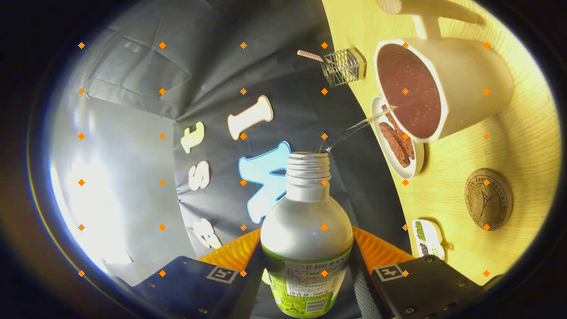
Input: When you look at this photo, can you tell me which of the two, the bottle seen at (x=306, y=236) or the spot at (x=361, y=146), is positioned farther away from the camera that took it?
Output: The spot at (x=361, y=146), by depth.
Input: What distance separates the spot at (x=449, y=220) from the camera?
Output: The camera is 15.9 cm from the spot at (x=449, y=220).
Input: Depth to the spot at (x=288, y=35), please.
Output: The spot at (x=288, y=35) sits about 64.1 cm away.
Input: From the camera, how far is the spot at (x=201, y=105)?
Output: 105.3 cm from the camera.
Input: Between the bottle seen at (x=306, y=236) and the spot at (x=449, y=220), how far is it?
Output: Somewhere around 25.6 cm.
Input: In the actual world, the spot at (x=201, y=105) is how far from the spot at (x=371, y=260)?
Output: Close to 125.5 cm.
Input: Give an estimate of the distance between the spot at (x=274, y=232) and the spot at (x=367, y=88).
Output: Roughly 51.7 cm.
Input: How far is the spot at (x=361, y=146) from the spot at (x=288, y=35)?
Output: 69.1 cm
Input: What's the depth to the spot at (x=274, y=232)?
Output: About 9.8 cm from the camera.
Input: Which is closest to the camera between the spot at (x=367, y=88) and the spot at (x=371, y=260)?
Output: The spot at (x=371, y=260), by the look of it.
